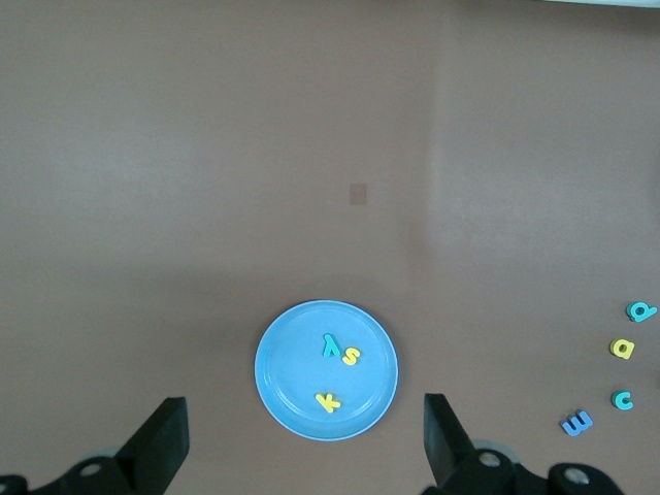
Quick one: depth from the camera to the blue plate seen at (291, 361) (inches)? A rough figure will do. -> 22 in
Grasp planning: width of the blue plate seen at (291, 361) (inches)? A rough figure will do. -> 8 in
